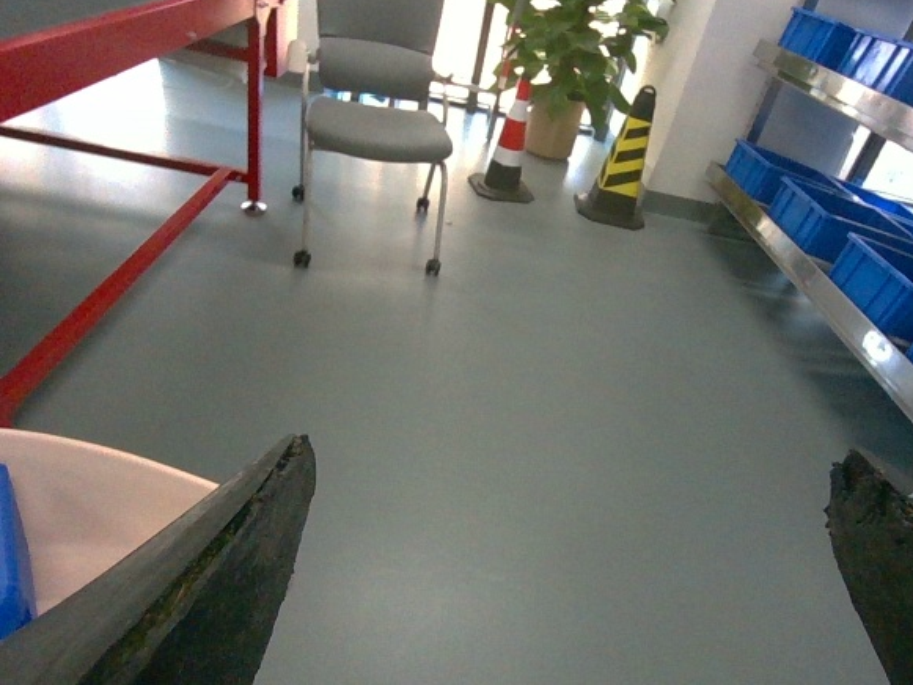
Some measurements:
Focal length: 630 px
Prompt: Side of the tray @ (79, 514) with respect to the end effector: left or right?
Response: left

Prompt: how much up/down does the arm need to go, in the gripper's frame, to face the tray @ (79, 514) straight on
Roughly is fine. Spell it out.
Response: down: one hundred twenty millimetres

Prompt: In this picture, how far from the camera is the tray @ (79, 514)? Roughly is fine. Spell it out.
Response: two hundred forty-seven millimetres

